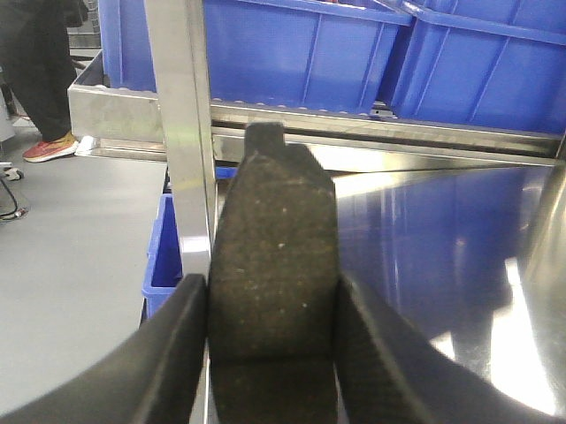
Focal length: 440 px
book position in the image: Book not found.
